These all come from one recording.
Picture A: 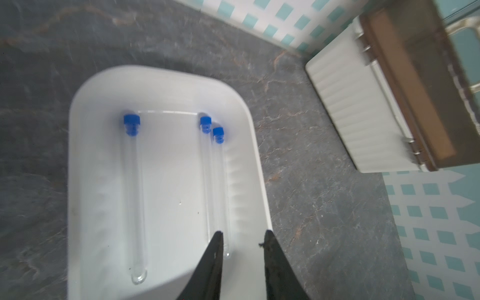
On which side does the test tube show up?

left

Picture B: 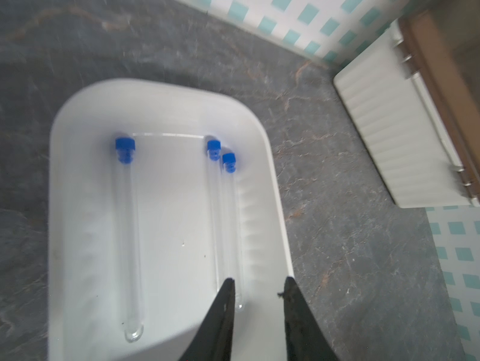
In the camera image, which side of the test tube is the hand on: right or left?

right

